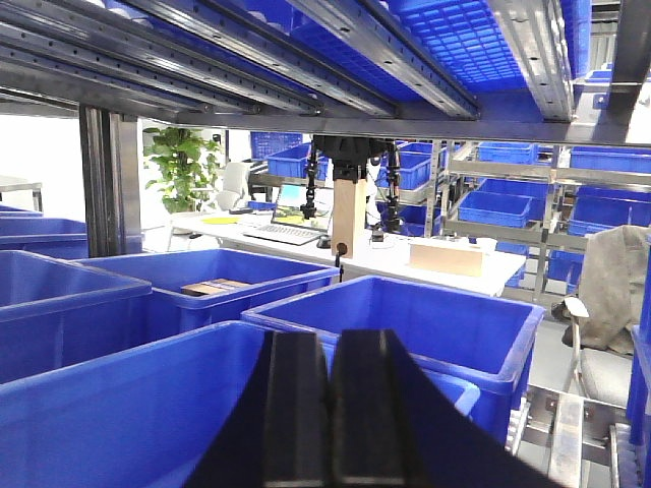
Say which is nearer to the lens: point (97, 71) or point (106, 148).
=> point (97, 71)
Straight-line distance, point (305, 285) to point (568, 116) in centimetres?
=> 52.2
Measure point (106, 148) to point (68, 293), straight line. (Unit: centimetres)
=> 36.3
